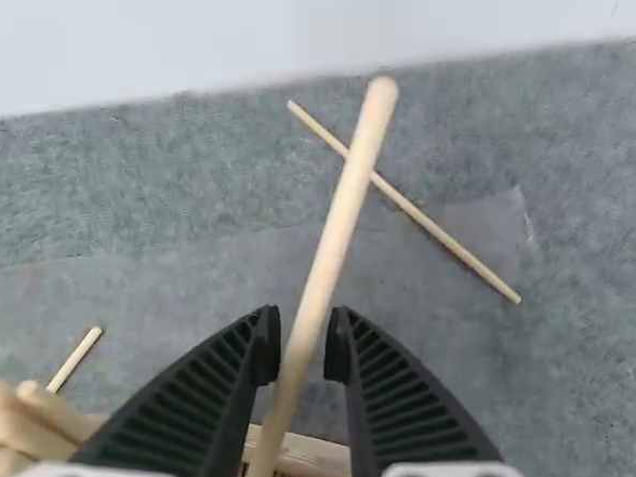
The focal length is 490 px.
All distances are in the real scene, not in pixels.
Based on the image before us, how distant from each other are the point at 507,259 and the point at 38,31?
12.21 inches

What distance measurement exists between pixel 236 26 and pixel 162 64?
0.058 metres

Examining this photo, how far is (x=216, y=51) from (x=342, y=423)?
0.243m

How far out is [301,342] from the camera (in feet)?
0.432

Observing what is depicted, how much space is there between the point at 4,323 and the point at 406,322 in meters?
0.240

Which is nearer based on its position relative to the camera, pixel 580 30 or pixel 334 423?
pixel 334 423

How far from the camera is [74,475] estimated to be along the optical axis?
0.073 metres

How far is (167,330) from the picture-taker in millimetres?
287

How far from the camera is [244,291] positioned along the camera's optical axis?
11.60 inches

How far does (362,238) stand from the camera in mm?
306

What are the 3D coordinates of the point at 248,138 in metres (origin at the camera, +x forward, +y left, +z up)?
(0.328, 0.047, 0.067)

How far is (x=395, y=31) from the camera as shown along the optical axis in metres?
0.327

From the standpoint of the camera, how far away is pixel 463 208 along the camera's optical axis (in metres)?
0.310

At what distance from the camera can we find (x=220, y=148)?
32.6cm

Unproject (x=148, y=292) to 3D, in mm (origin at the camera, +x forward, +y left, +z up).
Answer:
(295, 102, -33)

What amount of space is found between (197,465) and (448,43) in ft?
1.080

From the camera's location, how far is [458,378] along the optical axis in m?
0.274

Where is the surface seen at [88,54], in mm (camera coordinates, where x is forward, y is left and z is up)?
(308, 145, 116)

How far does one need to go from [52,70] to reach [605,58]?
369mm
